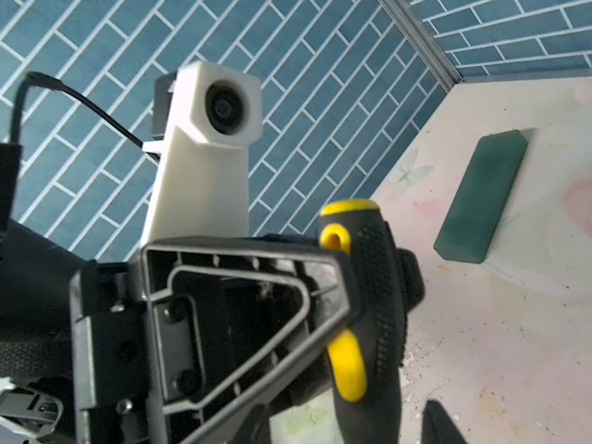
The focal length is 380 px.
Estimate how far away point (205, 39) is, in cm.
66.0
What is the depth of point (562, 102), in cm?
54.6
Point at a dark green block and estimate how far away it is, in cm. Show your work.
Pixel: (477, 207)
Edges: (456, 260), (504, 132)
Size in pixels = sqrt((504 - 456)^2 + (260 - 132)^2) = 137 px
Real size ≈ 19.9 cm
Distance from the camera = focal length * real size / size in pixels = 380 * 19.9 / 137 = 55.2 cm
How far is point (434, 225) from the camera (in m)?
0.595
